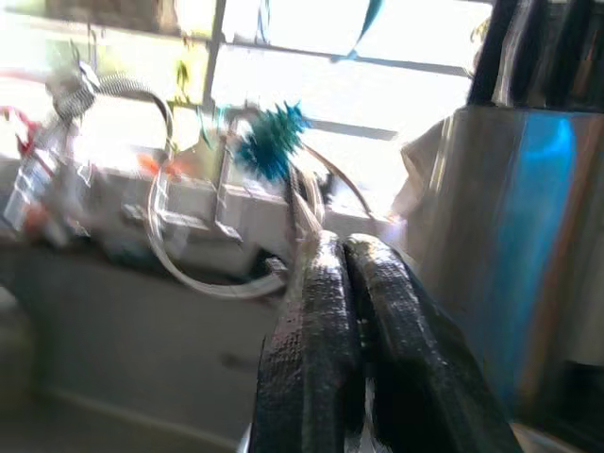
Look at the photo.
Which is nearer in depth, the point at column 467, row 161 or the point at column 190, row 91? The point at column 467, row 161
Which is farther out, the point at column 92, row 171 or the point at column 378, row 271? The point at column 92, row 171
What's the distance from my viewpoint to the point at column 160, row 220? 56.1 centimetres
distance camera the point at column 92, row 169 63.7 centimetres
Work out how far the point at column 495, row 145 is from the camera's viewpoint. 26.5 centimetres
